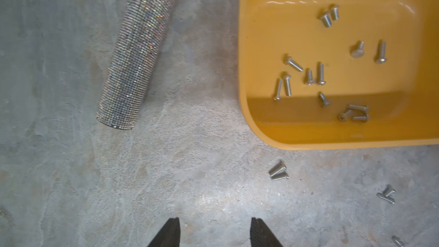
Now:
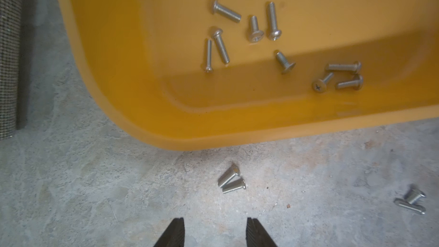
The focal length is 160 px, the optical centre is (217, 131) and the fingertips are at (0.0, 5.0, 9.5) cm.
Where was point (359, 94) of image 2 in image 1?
[365, 125]
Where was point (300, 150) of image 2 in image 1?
[324, 156]
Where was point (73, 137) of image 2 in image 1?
[172, 132]
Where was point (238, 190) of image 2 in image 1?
[282, 179]
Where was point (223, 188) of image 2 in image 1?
[271, 177]
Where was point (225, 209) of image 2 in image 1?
[270, 192]
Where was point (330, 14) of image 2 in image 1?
[354, 75]
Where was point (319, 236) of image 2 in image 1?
[329, 215]
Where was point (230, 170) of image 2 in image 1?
[278, 166]
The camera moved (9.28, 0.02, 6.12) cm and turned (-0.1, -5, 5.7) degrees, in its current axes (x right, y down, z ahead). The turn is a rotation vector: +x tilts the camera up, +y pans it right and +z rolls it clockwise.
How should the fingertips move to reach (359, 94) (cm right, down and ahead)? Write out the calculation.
Same point in image 1: (365, 125)
Lens distortion: small
With the camera's turn undone = (365, 125) rotated by (0.1, 5, -5.7) degrees = (392, 107)
Disparity in x = 392 − 359 = 33 px
Pixels from centre = 392 − 217 = 175 px
Depth = (focal length × move right − pixels from centre × move ahead) / disparity = (160 × 9.28 − 175 × 6.12) / 33 = (1484.8 − 1071) / 33 = 413.8 / 33 = 12.5 cm
Right of the camera = (x − centre x) × depth / focal length = (359 − 217) × 12.5 / 160 = 11.1 cm
Down from the camera = (y − centre y) × depth / focal length = (94 − 131) × 12.5 / 160 = -2.9 cm
Offset = (right, down, depth) − fingertips = (11.1, -2.9, 12.5) − (0.0, 5.0, 9.5) = (11.1, -7.9, 3.0) cm
Between the fingers? no
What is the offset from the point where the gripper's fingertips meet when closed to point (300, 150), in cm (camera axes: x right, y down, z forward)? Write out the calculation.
Same point in image 1: (324, 156)
Lens distortion: small
With the camera's turn undone = (324, 156) rotated by (0.1, 5, -5.7) degrees = (348, 145)
Disparity in x = 348 − 300 = 48 px
Pixels from centre = 348 − 217 = 131 px
Depth = (focal length × move right − pixels from centre × move ahead) / disparity = (160 × 9.28 − 131 × 6.12) / 48 = (1484.8 − 801.72) / 48 = 683.08 / 48 = 14.2 cm
Right of the camera = (x − centre x) × depth / focal length = (300 − 217) × 14.2 / 160 = 7.4 cm
Down from the camera = (y − centre y) × depth / focal length = (150 − 131) × 14.2 / 160 = 1.7 cm
Offset = (right, down, depth) − fingertips = (7.4, 1.7, 14.2) − (0.0, 5.0, 9.5) = (7.4, -3.3, 4.7) cm
Between the fingers? no
